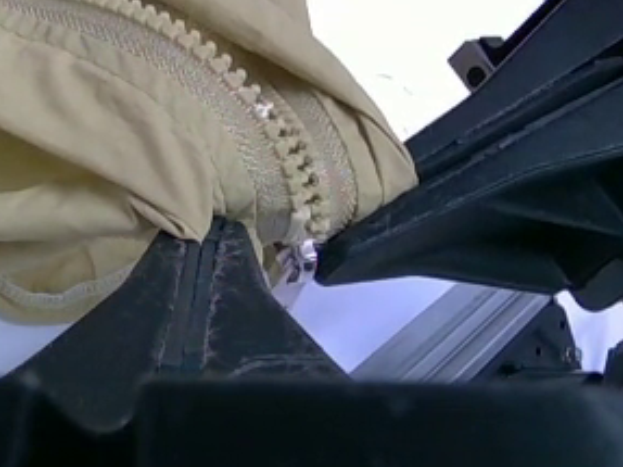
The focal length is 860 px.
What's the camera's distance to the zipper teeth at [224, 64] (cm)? 15
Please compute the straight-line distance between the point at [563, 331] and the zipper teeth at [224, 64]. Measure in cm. 54
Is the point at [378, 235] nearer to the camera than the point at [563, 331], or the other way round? point at [378, 235]
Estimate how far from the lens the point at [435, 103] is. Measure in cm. 57
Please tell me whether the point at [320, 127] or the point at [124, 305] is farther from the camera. point at [320, 127]
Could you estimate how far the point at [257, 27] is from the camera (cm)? 16
